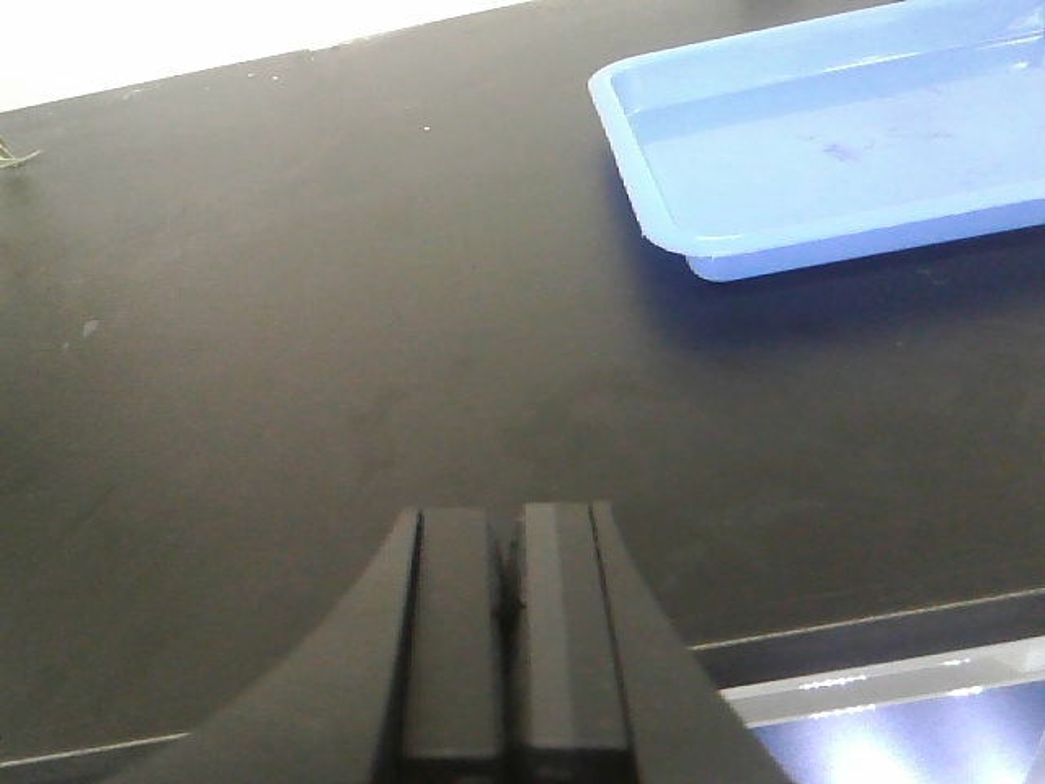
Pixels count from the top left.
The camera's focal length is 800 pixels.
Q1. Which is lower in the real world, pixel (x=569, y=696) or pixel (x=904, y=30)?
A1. Pixel (x=904, y=30)

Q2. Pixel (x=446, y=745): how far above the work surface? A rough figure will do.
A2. Around 15 centimetres

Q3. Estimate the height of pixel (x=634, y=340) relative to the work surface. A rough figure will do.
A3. Around 0 centimetres

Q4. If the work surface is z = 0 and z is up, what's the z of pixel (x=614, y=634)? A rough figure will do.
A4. Around 14 centimetres

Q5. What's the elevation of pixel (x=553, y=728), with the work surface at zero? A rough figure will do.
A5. Around 15 centimetres

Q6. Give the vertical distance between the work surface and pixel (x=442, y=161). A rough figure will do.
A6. Around 0 centimetres

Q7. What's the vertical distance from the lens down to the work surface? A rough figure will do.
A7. Around 22 centimetres

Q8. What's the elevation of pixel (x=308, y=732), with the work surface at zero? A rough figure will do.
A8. Around 16 centimetres

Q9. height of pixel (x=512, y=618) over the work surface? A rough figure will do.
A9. Around 14 centimetres

